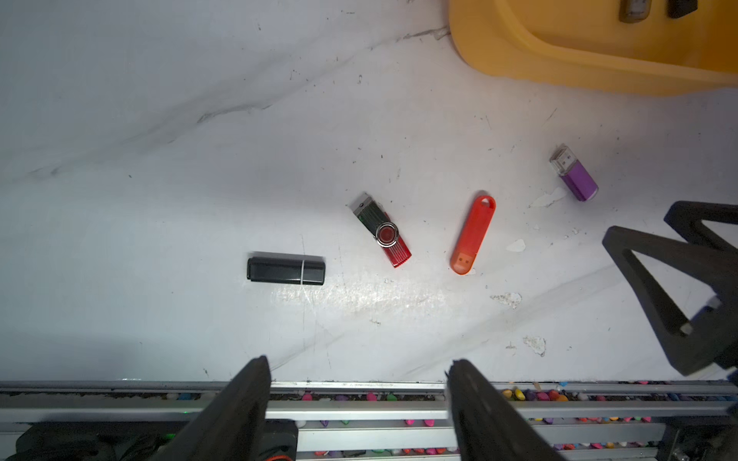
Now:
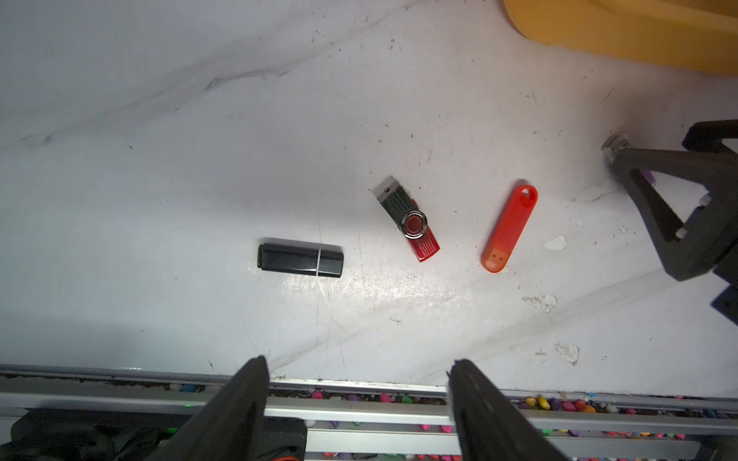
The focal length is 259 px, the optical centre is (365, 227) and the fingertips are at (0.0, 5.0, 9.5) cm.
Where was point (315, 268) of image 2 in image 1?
[300, 278]
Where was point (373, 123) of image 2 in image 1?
[346, 147]
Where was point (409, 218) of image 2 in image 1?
[382, 229]
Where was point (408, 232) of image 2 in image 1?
[381, 242]
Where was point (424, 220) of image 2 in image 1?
[396, 230]
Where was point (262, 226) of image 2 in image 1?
[250, 241]
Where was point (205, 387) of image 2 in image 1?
[201, 395]
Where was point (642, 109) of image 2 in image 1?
[582, 126]
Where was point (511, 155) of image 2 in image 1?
[471, 169]
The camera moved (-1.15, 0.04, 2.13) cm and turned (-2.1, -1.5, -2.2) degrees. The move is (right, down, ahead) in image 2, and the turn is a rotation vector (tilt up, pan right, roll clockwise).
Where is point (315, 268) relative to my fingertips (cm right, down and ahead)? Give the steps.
Same point in image 1: (300, 278)
Lens distortion: small
Corrected for the turn = (300, 278) rotated by (2.1, 1.5, 2.2) degrees = (306, 266)
Parallax in x = 306 - 315 = -9 px, too small to triangulate
Depth by eye ≈ 17.6 cm
Right of the camera ≈ -3.3 cm
Down from the camera ≈ 2.6 cm
Offset = (right, down, depth) - fingertips = (-3.3, 2.6, 17.6) - (0.0, 5.0, 9.5) = (-3.3, -2.4, 8.1) cm
Is that point where the fingertips would close? no
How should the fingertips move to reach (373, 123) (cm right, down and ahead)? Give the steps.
Same point in image 1: (346, 147)
Lens distortion: small
Corrected for the turn = (346, 147) rotated by (2.1, 1.5, 2.2) degrees = (356, 136)
Parallax in x = 356 - 373 = -17 px
Pixels from centre = 356 - 365 = -9 px
Depth = (focal length × move right - pixels from centre × move ahead) / parallax = (259 × (-1.15) - (-9) × 2.13) / (-17) = (-297.85 - (-19.17)) / (-17) = -278.68 / (-17) = 16.4 cm
Right of the camera ≈ 0.5 cm
Down from the camera ≈ -6.1 cm
Offset = (right, down, depth) - fingertips = (0.5, -6.1, 16.4) - (0.0, 5.0, 9.5) = (0.5, -11.1, 6.9) cm
Is that point where the fingertips would close? no
